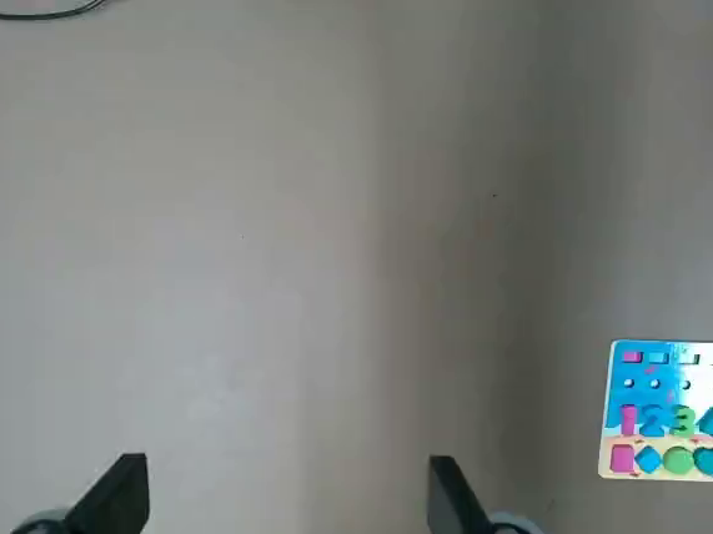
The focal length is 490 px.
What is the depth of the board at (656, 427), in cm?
63.5
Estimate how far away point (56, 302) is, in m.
0.590
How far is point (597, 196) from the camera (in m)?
0.574
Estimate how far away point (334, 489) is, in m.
0.617
